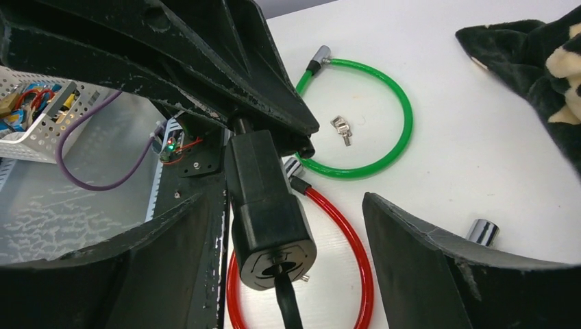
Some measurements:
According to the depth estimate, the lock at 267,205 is 9.4 centimeters from the camera.
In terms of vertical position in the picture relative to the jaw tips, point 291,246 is further down.
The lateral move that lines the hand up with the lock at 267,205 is 0.5 centimeters to the left.
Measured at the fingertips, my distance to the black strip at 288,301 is 6.0 centimeters.
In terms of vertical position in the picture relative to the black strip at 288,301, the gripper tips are further up.
